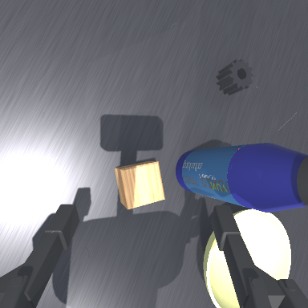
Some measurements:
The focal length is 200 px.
depth of the gear at (231, 78)
Answer in inches.
Approx. 8.6 inches
depth of the spot at (34, 189)
Answer in inches.
Approx. 6.8 inches
depth of the bowl at (262, 249)
Answer in inches.
Approx. 9.4 inches
depth of the bottle at (274, 178)
Answer in inches.
Approx. 4.4 inches
